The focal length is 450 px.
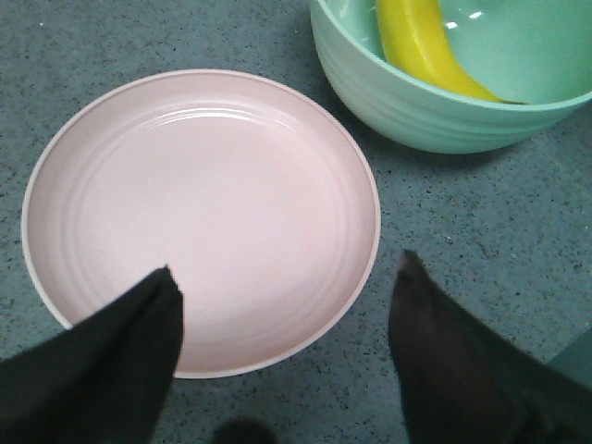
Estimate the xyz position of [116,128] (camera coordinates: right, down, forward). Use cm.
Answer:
(-11.5, -4.7, 29.0)

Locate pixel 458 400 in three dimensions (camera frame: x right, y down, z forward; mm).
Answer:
(29, 36, 82)

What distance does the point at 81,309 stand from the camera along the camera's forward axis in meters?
0.227

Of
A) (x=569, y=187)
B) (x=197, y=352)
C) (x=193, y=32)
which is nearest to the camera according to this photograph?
(x=197, y=352)

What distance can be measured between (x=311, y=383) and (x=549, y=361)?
0.463 feet

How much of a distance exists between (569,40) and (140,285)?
1.056 ft

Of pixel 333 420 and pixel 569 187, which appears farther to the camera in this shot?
pixel 569 187

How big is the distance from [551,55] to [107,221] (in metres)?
0.309

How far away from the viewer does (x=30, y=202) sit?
243mm

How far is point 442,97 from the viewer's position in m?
0.227

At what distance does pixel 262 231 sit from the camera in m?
0.277

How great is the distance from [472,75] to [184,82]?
0.217m

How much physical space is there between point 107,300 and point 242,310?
0.071m

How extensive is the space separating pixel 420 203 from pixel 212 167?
0.464 ft

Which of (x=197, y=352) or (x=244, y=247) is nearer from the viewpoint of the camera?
(x=197, y=352)

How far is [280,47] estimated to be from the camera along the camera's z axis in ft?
1.210

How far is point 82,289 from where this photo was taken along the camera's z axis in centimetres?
23.7

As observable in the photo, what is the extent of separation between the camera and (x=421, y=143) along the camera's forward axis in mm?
277

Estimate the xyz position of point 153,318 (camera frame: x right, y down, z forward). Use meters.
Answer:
(-0.030, 0.024, 0.094)

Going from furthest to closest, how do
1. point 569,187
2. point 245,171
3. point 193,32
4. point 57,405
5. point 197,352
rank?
point 193,32
point 569,187
point 245,171
point 197,352
point 57,405

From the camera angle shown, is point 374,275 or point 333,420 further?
point 374,275

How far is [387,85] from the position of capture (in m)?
0.242

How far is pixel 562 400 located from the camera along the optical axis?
2.63 inches
